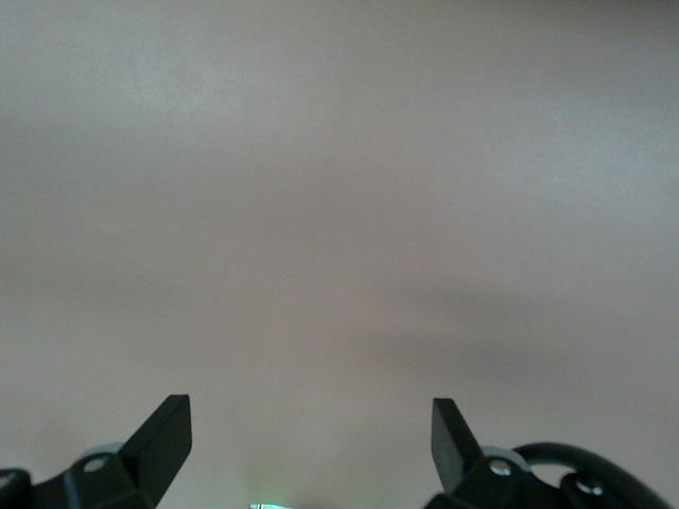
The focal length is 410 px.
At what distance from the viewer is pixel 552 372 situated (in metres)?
0.618

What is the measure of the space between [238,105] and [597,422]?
28.01 inches

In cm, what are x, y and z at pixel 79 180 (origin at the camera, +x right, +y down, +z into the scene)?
(-35.3, -10.1, 54.6)

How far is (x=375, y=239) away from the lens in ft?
1.861

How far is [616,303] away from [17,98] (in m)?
0.863

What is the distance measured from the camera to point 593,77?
52.2cm

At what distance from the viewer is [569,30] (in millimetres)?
509

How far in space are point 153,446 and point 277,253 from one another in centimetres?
45.6

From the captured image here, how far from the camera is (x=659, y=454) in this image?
25.68 inches

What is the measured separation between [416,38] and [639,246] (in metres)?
0.421

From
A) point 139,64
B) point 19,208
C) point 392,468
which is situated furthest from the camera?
point 392,468

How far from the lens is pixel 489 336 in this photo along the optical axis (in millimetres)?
603

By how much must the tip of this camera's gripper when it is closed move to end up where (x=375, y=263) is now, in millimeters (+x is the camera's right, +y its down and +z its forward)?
(57, -49, 411)

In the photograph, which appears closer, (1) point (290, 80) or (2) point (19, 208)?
(1) point (290, 80)

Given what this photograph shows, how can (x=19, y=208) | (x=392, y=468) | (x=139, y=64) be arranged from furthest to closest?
1. (x=392, y=468)
2. (x=19, y=208)
3. (x=139, y=64)

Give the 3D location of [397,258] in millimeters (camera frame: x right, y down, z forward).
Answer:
(77, 3, 574)

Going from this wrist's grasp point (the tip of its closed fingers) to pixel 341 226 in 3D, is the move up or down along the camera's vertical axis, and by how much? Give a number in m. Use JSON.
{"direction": "up", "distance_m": 0.100}

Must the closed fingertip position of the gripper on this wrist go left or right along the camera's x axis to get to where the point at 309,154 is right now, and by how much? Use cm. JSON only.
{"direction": "left", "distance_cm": 3.3}

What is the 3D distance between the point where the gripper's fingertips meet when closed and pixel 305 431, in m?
0.520

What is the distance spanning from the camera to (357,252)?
571 millimetres

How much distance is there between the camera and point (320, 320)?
594 mm

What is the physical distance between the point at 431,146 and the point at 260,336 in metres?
0.358

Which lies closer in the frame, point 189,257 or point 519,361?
point 189,257

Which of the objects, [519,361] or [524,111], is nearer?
[524,111]

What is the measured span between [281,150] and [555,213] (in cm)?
38.3

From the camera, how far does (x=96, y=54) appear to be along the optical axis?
0.511m

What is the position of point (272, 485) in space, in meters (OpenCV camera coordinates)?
(-0.113, 0.370, 0.658)
